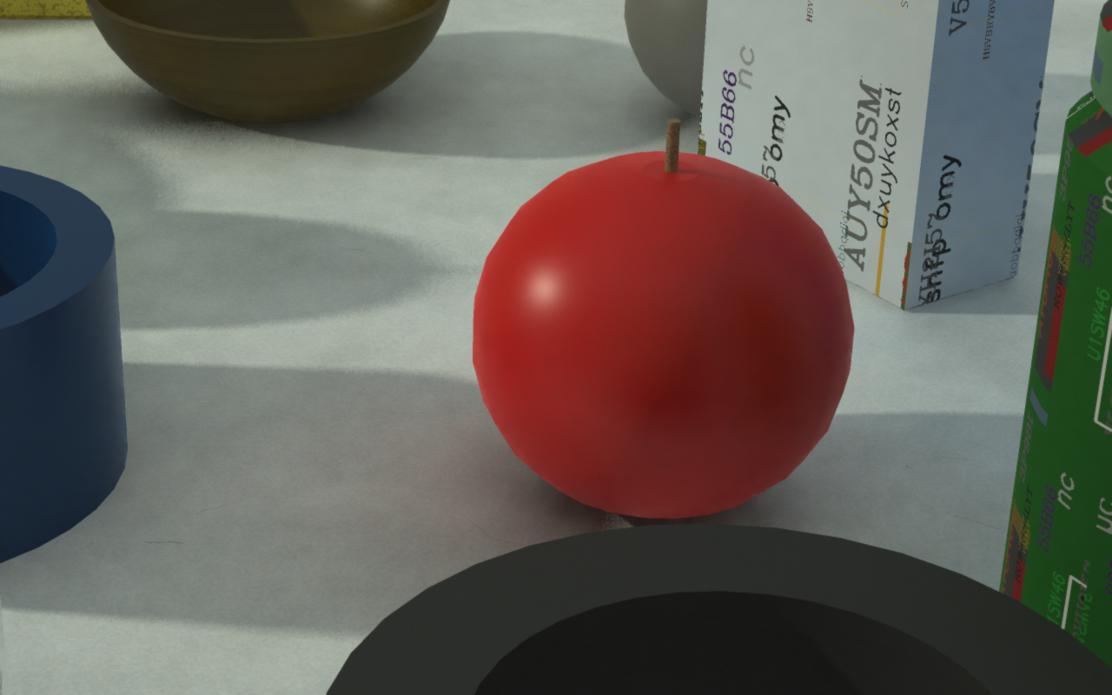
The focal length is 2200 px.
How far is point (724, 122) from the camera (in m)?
0.573
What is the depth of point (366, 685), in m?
0.304
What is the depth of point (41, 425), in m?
0.415
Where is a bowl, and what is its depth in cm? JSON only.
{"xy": [268, 64], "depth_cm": 59.9}
